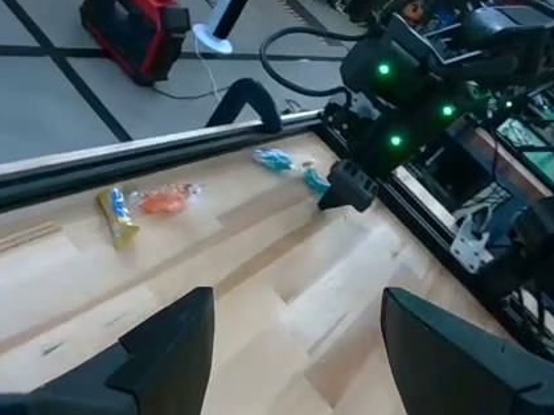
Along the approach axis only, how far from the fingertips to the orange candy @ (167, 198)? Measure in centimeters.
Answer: 28.7 centimeters.
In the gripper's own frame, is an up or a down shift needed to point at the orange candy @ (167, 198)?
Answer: Down.
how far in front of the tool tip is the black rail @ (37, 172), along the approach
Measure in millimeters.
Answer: 231 millimeters.
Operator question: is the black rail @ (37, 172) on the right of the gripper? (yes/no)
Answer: No.
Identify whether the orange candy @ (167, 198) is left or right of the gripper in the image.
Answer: Left.
